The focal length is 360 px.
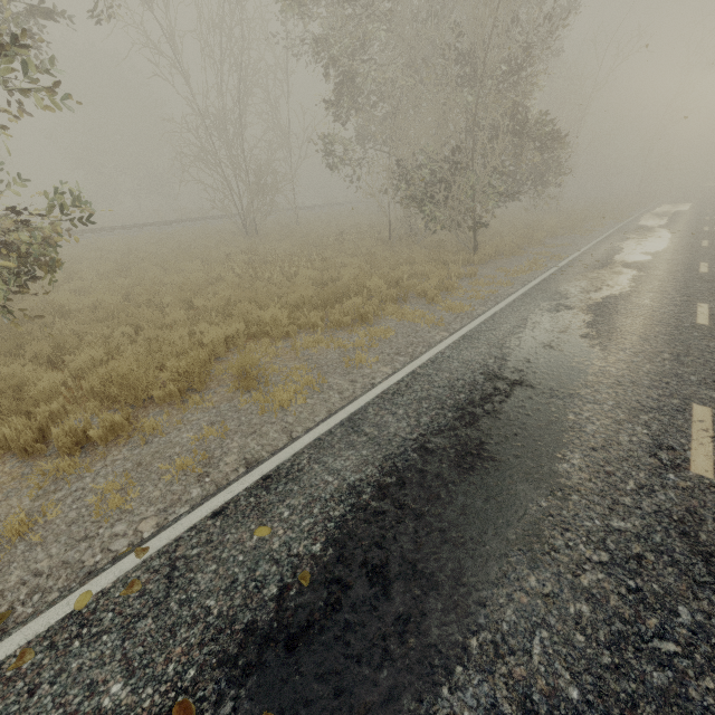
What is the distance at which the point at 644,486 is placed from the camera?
3398 mm

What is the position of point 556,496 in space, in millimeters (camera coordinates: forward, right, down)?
(3342, 1864, 1300)

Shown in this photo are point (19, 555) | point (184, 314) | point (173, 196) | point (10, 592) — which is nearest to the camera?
point (10, 592)

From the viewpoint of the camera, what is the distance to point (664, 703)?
2.01 m

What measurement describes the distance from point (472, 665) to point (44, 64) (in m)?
8.02

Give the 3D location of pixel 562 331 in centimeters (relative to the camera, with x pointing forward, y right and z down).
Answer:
(689, 395, -51)

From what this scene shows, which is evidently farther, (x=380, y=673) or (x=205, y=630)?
(x=205, y=630)

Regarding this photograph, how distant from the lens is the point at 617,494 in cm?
333

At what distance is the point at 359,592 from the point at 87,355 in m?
6.49

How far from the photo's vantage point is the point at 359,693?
2.12 meters

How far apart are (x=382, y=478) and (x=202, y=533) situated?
1.76m

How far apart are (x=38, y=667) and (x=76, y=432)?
9.71ft

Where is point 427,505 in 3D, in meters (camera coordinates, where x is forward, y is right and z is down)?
(3.34, 0.65, 1.38)

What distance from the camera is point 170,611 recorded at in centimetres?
263

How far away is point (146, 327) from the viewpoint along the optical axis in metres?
8.27

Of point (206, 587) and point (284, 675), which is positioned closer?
point (284, 675)

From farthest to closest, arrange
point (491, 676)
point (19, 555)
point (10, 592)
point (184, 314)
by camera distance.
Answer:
point (184, 314) > point (19, 555) > point (10, 592) > point (491, 676)

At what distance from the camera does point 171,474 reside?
419cm

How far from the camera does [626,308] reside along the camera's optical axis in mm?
7777

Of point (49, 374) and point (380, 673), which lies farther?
point (49, 374)

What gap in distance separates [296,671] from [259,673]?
234mm

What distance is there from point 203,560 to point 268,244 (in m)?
17.5

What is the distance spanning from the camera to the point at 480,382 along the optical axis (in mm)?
5336
